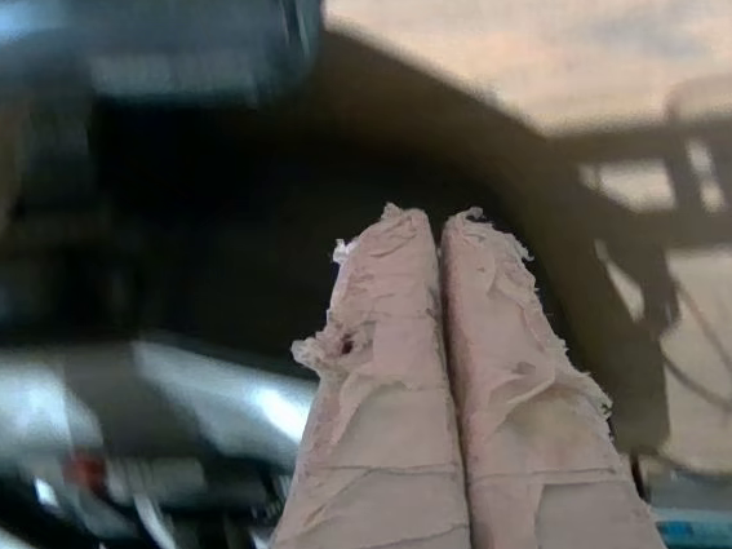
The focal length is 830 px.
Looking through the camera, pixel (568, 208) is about 60.5 cm away.
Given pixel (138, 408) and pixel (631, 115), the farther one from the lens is pixel (631, 115).
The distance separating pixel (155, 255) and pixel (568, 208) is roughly 32.5 cm.
